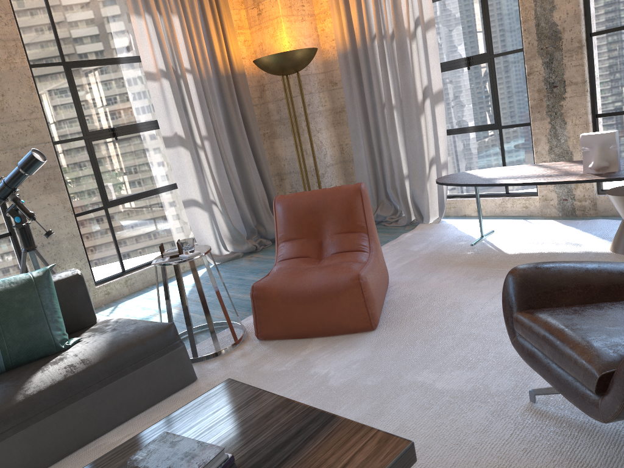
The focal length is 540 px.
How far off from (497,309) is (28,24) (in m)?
4.14

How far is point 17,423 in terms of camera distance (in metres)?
2.31

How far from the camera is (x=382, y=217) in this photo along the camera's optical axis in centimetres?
563

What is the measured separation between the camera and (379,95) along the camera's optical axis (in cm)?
529

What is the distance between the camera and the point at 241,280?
4.68 m

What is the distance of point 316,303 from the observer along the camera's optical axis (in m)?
3.13

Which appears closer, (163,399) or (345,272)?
(163,399)

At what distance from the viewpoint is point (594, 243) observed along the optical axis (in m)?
3.83

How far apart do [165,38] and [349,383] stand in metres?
3.83

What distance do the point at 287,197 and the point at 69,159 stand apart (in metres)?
2.09

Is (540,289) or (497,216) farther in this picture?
(497,216)

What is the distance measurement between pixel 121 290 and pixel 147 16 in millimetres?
2494

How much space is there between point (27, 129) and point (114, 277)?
1.43m

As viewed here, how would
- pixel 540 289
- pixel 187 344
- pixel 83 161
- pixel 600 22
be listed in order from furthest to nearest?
1. pixel 83 161
2. pixel 600 22
3. pixel 187 344
4. pixel 540 289

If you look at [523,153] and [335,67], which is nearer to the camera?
[523,153]

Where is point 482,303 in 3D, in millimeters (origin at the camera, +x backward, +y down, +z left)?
(-3195, 412, -1007)

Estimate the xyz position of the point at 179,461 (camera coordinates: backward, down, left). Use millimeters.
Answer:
(-1522, 641, 373)

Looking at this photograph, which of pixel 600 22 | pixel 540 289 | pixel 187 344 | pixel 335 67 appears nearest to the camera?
pixel 540 289

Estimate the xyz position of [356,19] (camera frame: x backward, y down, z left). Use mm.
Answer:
(-5250, -2081, -429)

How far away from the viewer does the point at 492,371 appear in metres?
2.46

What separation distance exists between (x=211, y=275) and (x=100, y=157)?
2.20 meters

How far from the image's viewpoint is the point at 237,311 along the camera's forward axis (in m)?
3.93

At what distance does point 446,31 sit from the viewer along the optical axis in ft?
16.3
